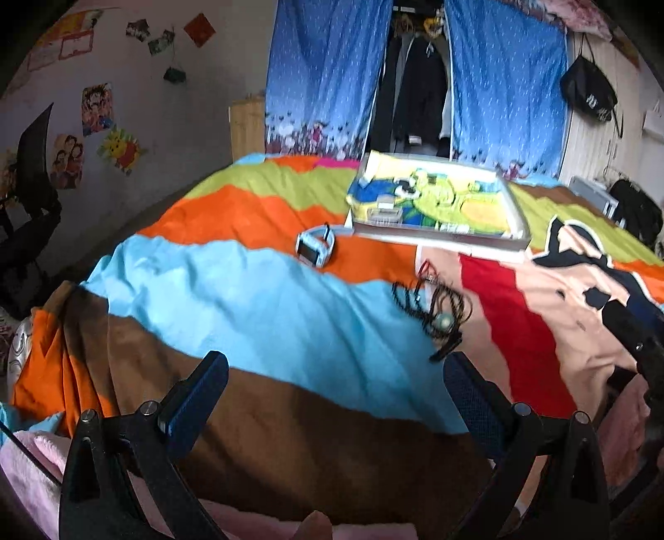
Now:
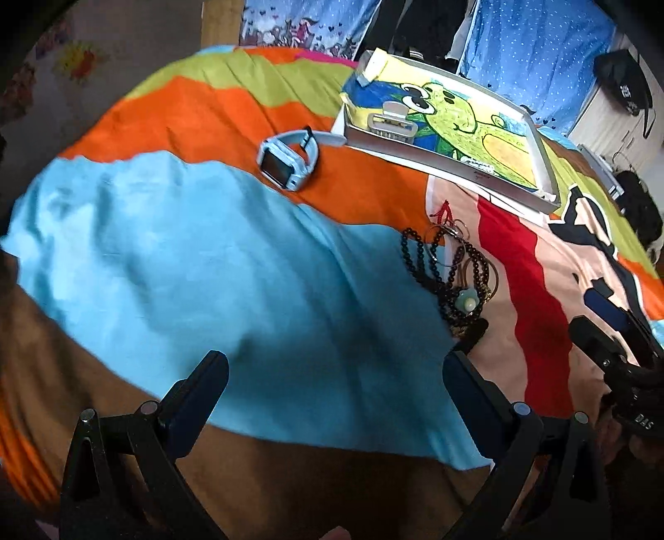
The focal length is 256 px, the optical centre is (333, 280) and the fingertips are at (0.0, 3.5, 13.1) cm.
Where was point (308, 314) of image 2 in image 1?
[331, 329]
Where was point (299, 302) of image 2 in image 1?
[326, 323]
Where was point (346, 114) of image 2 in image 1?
[352, 211]
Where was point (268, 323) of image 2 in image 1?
[307, 331]
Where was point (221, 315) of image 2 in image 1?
[279, 326]
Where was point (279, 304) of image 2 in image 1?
[313, 322]
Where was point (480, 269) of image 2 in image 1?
[456, 301]
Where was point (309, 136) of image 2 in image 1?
[328, 230]
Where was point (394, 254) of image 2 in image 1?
[388, 297]
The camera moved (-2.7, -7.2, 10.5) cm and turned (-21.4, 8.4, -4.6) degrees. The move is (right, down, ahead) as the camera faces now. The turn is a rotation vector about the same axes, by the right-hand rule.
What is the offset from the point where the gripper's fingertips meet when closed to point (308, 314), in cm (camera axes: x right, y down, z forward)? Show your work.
Same point in image 1: (331, 329)
Lens distortion: small
Corrected for the turn = (331, 329) rotated by (21.4, -8.4, 4.6) degrees = (293, 230)
Parallax in y = 230 - 314 = -84 px
Pixels from centre = 230 - 280 = -50 px
Depth = (focal length * move down - pixels from centre * move ahead) / parallax = (256 * (-7.2) - (-50) * 10.5) / (-84) = (-1843.2 - (-525)) / (-84) = -1318.2 / (-84) = 15.7 cm
Right of the camera = (x - centre x) * depth / focal length = (308 - 333) * 15.7 / 256 = -1.5 cm
Down from the camera = (y - centre y) * depth / focal length = (314 - 280) * 15.7 / 256 = 2.1 cm
Offset = (right, down, depth) - fingertips = (-1.5, 2.1, 15.7) - (0.0, 3.5, 13.1) = (-1.5, -1.4, 2.6) cm
Between the fingers? no
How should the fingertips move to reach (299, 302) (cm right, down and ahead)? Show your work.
Same point in image 1: (326, 323)
Lens distortion: small
Corrected for the turn = (326, 323) rotated by (21.4, -8.4, 4.6) degrees = (288, 224)
Parallax in y = 224 - 302 = -78 px
Pixels from centre = 224 - 280 = -56 px
Depth = (focal length * move down - pixels from centre * move ahead) / parallax = (256 * (-7.2) - (-56) * 10.5) / (-78) = (-1843.2 - (-588)) / (-78) = -1255.2 / (-78) = 16.1 cm
Right of the camera = (x - centre x) * depth / focal length = (299 - 333) * 16.1 / 256 = -2.1 cm
Down from the camera = (y - centre y) * depth / focal length = (302 - 280) * 16.1 / 256 = 1.4 cm
Offset = (right, down, depth) - fingertips = (-2.1, 1.4, 16.1) - (0.0, 3.5, 13.1) = (-2.1, -2.1, 3.0) cm
Between the fingers? no
